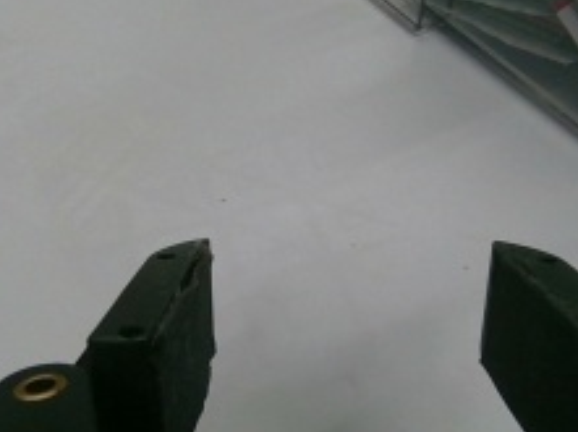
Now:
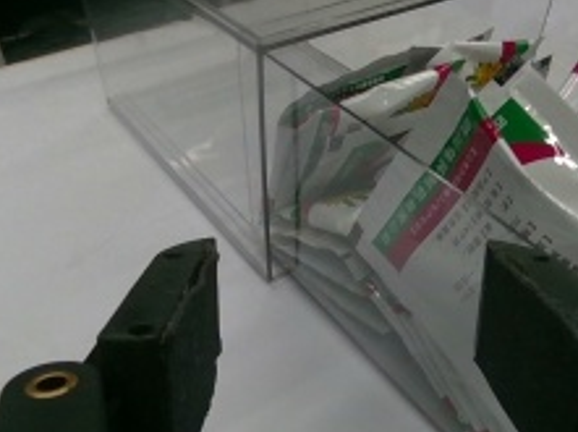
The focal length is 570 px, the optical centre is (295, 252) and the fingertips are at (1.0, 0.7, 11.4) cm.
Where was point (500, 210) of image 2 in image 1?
out of view
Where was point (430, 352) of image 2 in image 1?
out of view
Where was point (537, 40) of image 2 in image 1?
out of view
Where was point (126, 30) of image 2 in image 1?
out of view
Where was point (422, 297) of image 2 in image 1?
out of view
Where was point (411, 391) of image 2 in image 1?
out of view
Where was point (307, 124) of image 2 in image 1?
out of view
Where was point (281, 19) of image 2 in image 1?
out of view
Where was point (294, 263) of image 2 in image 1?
[449, 7]
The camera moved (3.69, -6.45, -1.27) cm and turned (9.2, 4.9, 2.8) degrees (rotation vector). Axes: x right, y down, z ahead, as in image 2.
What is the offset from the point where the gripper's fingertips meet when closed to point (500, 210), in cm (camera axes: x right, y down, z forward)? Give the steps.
Match in image 1: out of view, so can't triangulate
Depth by eye ≈ 14.1 cm
Right of the camera = (x − centre x) × depth ÷ focal length = (500 − 295) × 14.1 ÷ 570 = 5.1 cm
Down from the camera = (y − centre y) × depth ÷ focal length = (210 − 252) × 14.1 ÷ 570 = -1.0 cm
From the fingertips = (right, down, depth) − fingertips = (5.1, -1.0, 14.1) − (1.0, 0.7, 11.4) = (4.1, -1.7, 2.7) cm
Would closing now pinch that exact spot? no
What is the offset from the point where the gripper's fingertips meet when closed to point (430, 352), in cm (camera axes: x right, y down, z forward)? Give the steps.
Match in image 1: out of view, so can't triangulate
Depth by eye ≈ 19.1 cm
Right of the camera = (x − centre x) × depth ÷ focal length = (430 − 295) × 19.1 ÷ 570 = 4.5 cm
Down from the camera = (y − centre y) × depth ÷ focal length = (352 − 252) × 19.1 ÷ 570 = 3.4 cm
From the fingertips = (right, down, depth) − fingertips = (4.5, 3.4, 19.1) − (1.0, 0.7, 11.4) = (3.5, 2.7, 7.7) cm
Would closing now pinch that exact spot? no
